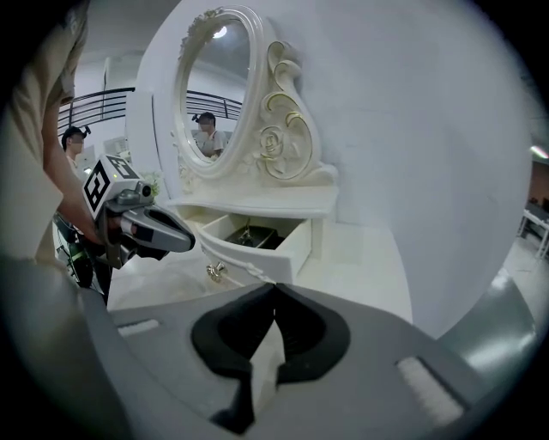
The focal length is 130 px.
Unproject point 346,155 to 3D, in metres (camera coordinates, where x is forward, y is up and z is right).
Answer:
(0.222, 0.123, 0.139)

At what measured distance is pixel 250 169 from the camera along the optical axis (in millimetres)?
321

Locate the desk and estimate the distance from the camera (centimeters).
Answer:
(361, 257), 18.3 centimeters

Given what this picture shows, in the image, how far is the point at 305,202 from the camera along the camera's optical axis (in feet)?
0.551

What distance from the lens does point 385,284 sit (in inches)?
5.07

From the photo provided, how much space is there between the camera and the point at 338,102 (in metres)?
0.184

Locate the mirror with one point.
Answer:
[214,94]

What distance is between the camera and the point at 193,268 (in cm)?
21.1

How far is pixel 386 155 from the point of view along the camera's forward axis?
0.582 ft

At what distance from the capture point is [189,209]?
485 millimetres

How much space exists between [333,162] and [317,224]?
0.511 feet

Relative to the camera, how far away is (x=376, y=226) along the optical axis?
0.772ft

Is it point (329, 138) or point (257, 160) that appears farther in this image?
point (257, 160)

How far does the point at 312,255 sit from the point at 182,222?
0.221 metres

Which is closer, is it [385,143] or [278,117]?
[385,143]

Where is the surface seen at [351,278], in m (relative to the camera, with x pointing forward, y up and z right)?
(0.153, -0.083, 0.104)

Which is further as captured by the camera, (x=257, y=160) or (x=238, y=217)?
(x=257, y=160)

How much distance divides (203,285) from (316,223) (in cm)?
19.3

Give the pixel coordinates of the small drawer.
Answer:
(253, 259)

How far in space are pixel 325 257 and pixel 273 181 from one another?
0.200 m
